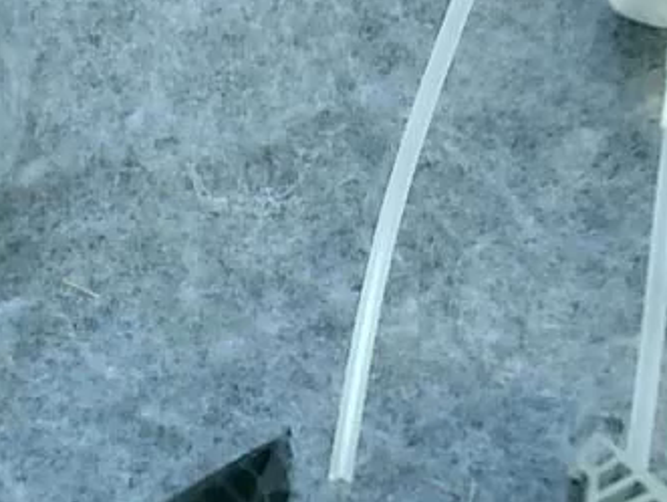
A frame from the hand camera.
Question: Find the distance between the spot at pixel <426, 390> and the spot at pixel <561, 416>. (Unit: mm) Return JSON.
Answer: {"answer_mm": 23}

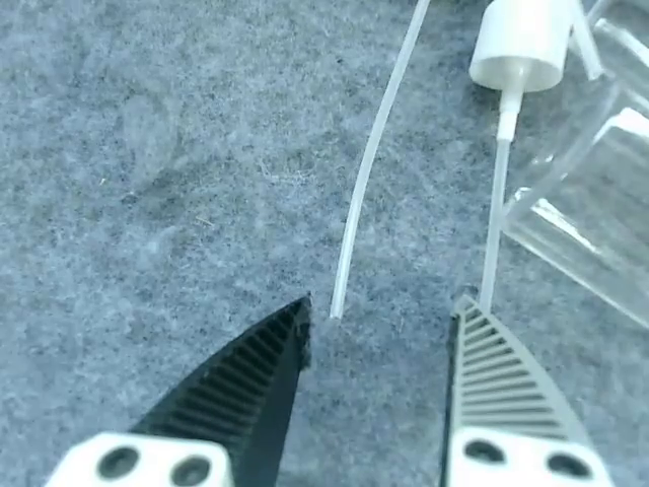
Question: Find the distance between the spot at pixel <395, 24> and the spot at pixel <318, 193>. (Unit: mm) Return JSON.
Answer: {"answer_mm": 67}

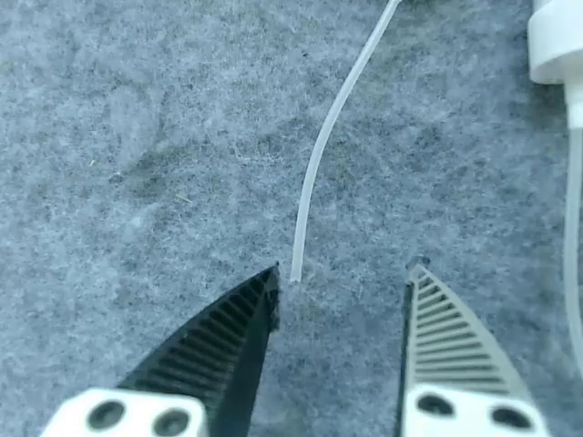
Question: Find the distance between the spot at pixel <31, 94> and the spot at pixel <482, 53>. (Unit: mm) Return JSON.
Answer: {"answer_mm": 181}

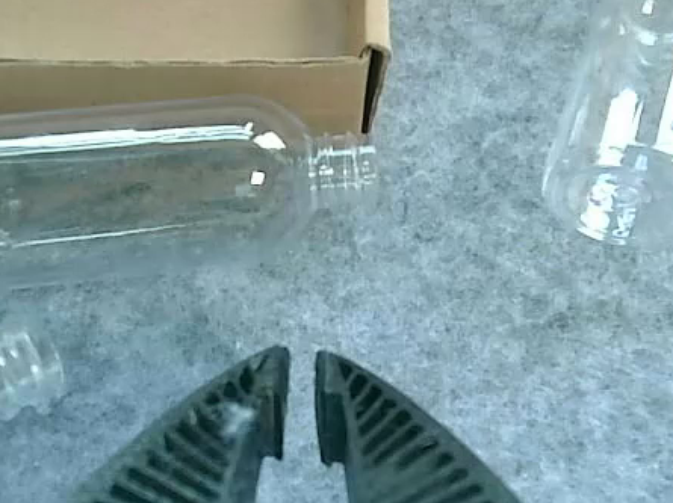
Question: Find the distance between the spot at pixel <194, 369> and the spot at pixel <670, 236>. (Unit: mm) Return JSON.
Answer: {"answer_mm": 129}

